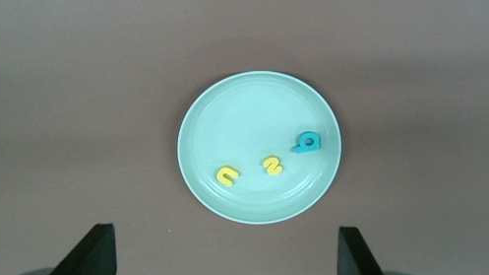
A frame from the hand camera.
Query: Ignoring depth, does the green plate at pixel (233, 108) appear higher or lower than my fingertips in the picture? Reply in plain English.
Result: In the picture, the green plate at pixel (233, 108) appears higher than the fingertips.
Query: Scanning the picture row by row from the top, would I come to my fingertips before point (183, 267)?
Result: Yes.
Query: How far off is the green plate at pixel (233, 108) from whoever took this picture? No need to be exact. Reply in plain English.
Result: The green plate at pixel (233, 108) sits 468 millimetres from the camera.
